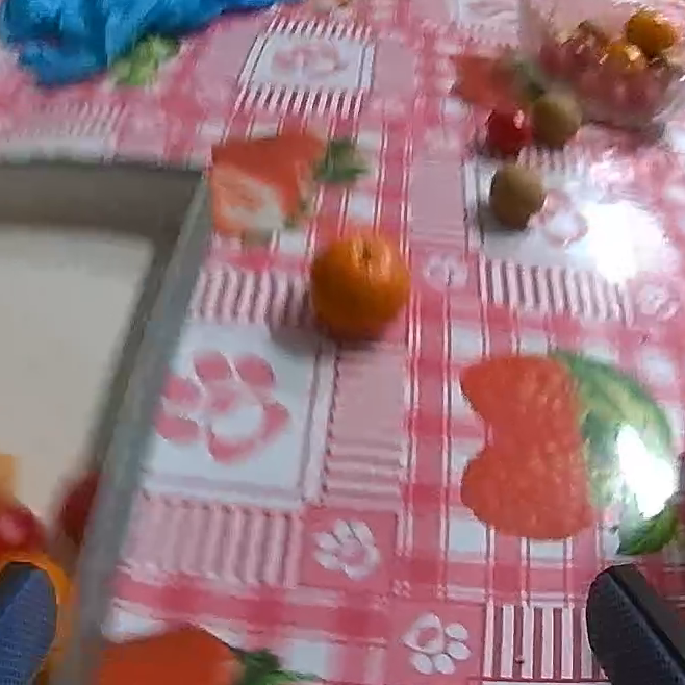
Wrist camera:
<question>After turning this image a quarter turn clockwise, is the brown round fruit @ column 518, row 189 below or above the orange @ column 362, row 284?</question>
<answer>below</answer>
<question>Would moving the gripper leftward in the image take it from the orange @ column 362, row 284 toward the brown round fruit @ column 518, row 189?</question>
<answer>no</answer>
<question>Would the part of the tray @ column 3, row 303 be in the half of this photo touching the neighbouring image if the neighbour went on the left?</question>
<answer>yes</answer>
